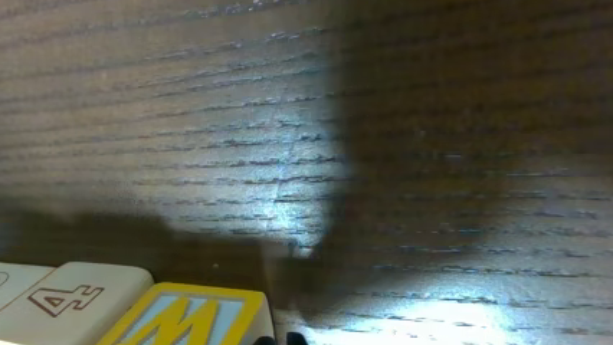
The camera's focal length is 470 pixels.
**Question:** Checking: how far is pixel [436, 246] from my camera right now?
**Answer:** 3.5 in

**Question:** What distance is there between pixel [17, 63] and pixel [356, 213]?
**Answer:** 3.2 in

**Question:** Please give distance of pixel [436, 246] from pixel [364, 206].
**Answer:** 0.6 in

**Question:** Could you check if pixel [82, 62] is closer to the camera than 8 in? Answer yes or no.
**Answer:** yes

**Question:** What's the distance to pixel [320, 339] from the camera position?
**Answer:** 4.1 in

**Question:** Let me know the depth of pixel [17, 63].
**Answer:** 4.0 in

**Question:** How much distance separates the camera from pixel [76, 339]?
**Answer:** 3.4 in

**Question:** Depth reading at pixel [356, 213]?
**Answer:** 3.6 in

